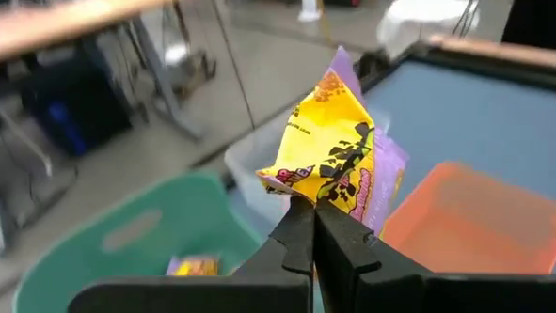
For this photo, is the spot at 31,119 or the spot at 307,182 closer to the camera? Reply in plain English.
Going with the spot at 307,182.
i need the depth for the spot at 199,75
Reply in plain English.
I'd say 118.0 inches.
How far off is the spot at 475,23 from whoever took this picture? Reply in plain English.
The camera is 61.8 inches from the spot at 475,23.
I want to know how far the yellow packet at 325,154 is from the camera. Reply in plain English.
It's about 4.2 inches away.
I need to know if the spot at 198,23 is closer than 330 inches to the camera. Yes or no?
yes
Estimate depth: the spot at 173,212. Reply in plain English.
Roughly 12.7 inches from the viewpoint.
